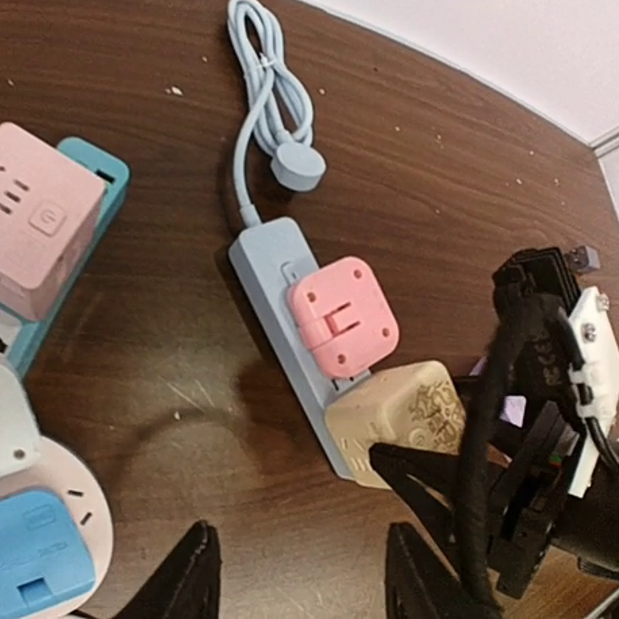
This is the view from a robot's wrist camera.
Which would survive longer if the image were gradually cropped from the left: the blue plug located at (4, 553) or the light blue power strip?
the light blue power strip
If the arm carries something sideways from the beige dragon-printed cube plug located at (395, 421) to the blue plug located at (4, 553), which direction does it move across the picture, left or right?
left
If a divider is placed between the beige dragon-printed cube plug located at (395, 421) and the pink cube socket, on which side of it in the image does the pink cube socket end up, left or right?
left
Which way should the pink cube socket be pushed to move it toward the middle of the photo, left or right?
right
Ranking the objects by how close they appear to the image's bottom edge, closest first, does the blue plug located at (4, 553) rank above the pink cube socket?
yes
